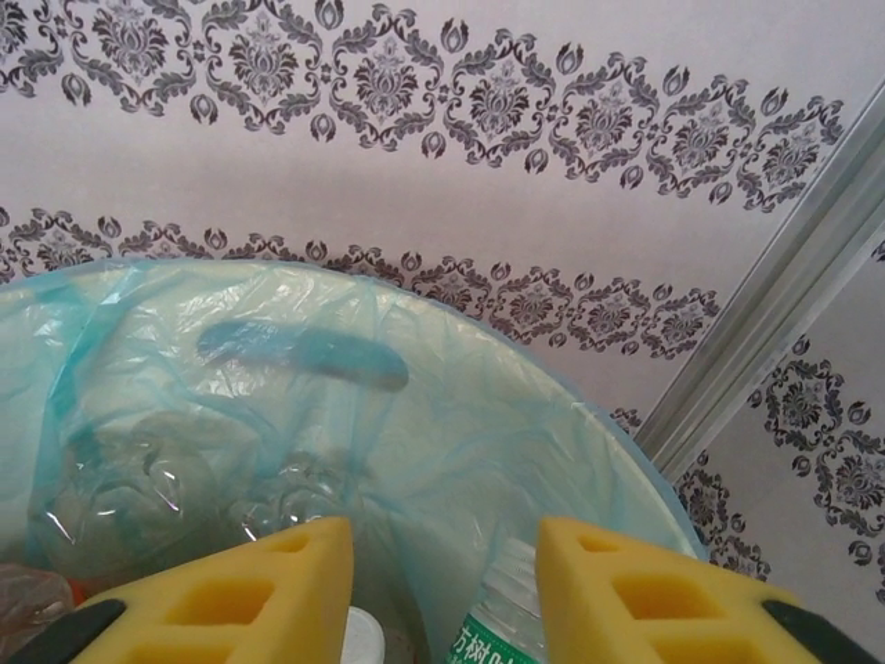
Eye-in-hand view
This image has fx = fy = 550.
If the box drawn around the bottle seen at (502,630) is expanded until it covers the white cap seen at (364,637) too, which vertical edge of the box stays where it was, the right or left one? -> right
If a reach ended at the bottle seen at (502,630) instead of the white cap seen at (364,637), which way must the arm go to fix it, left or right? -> left
